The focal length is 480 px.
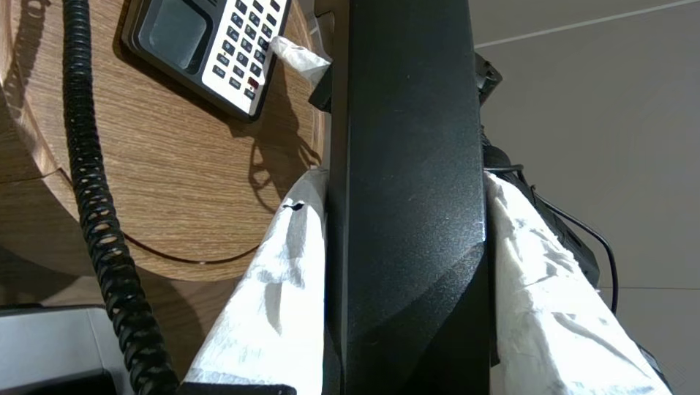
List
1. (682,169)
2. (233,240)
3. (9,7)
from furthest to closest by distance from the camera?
(682,169) → (233,240) → (9,7)

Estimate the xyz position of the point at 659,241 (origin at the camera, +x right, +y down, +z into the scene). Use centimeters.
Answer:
(49.4, 7.0, 73.7)

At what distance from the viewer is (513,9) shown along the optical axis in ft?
2.857

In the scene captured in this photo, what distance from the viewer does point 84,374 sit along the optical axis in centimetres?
68.3

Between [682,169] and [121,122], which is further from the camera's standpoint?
[682,169]

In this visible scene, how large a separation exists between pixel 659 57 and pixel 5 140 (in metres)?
0.929

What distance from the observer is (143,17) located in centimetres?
39.5

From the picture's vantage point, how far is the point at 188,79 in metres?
0.432

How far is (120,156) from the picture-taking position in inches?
16.56

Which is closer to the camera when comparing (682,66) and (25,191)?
(25,191)

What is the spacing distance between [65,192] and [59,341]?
41.7 cm

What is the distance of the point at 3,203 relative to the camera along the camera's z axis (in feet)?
1.203

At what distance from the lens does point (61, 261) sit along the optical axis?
39.8 cm

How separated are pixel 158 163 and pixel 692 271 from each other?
760 mm

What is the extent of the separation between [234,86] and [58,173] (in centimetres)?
18.3

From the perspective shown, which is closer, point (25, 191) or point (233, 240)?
point (25, 191)

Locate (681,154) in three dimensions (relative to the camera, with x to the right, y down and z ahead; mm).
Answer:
(537, -69, 749)

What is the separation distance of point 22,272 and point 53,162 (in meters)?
0.682

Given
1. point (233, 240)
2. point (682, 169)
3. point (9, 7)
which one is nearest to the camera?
point (9, 7)

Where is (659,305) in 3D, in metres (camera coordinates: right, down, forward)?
(0.482, 0.168, 0.715)

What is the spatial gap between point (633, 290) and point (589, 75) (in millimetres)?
394

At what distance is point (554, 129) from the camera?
2.886 ft

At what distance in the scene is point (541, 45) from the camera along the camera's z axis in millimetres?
937
